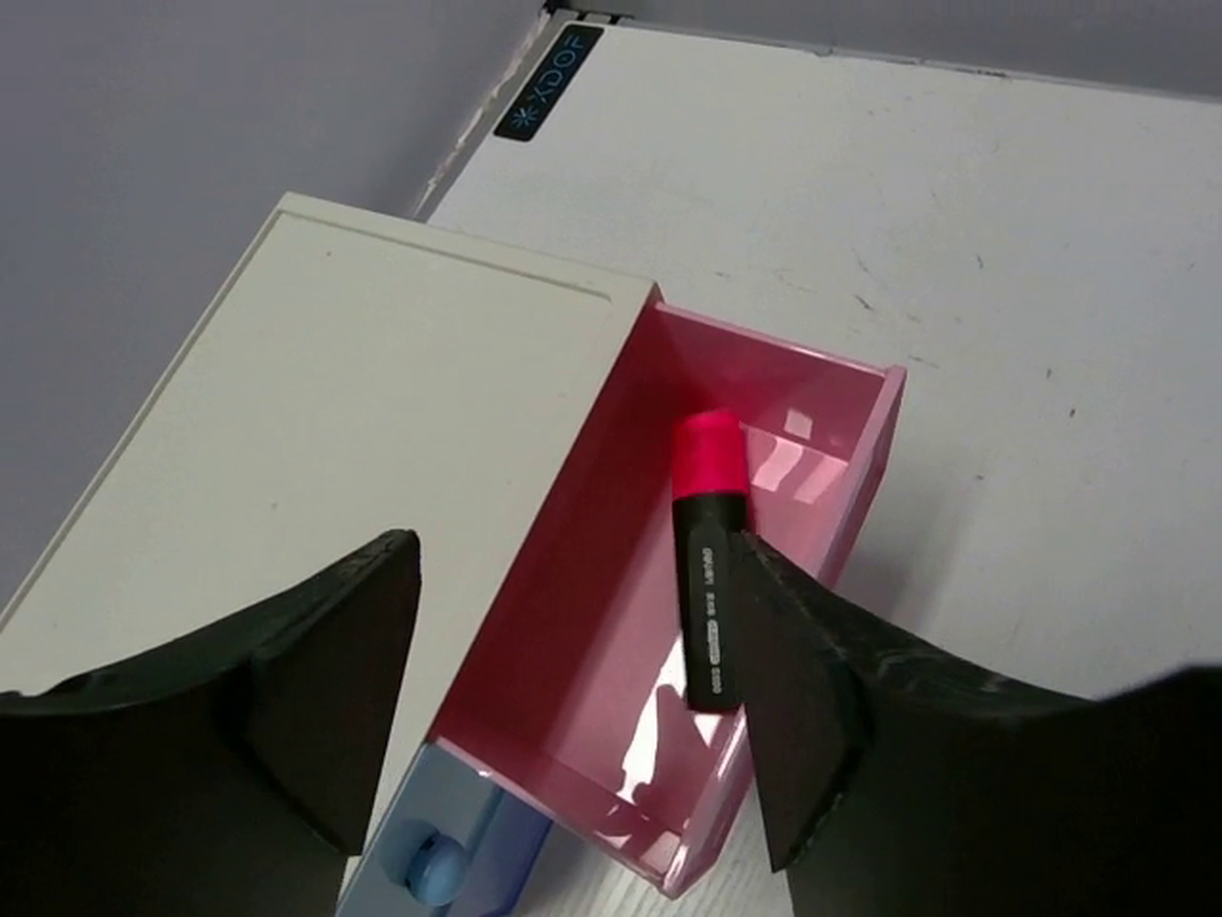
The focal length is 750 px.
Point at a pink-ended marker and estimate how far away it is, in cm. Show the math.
Pixel: (711, 482)
Opposite edges: (710, 411), (710, 711)
Apparent size = 711 − 411 = 300 px
True size ≈ 10.2 cm
Depth = focal length × true size ÷ apparent size = 750 × 10.2 ÷ 300 = 25.5 cm
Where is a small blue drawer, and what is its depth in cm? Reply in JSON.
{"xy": [455, 845], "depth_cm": 22.7}
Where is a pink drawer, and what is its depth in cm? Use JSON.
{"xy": [562, 705], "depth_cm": 26.8}
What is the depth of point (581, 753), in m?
0.260
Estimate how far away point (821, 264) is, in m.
0.406
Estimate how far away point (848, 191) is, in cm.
41.9
